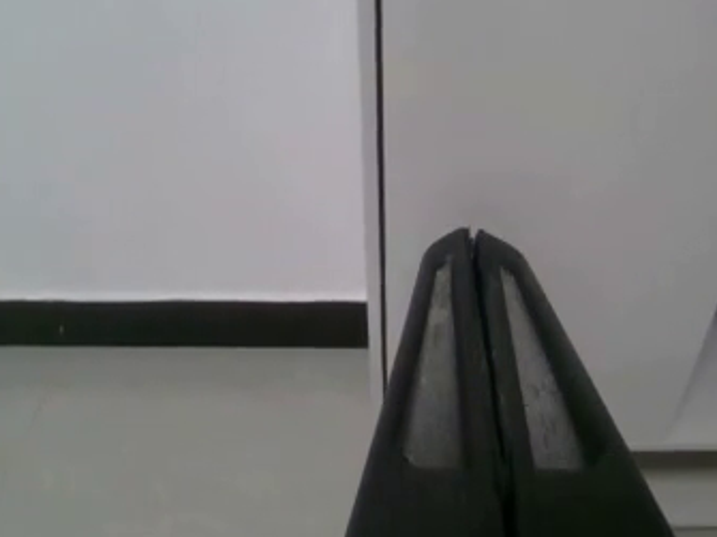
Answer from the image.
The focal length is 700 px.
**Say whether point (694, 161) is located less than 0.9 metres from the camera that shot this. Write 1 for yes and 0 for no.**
1

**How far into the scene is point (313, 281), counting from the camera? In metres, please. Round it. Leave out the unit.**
0.74

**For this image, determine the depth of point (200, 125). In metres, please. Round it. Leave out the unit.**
0.64

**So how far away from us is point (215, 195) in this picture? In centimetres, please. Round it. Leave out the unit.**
68

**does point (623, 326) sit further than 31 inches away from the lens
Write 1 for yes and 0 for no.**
0

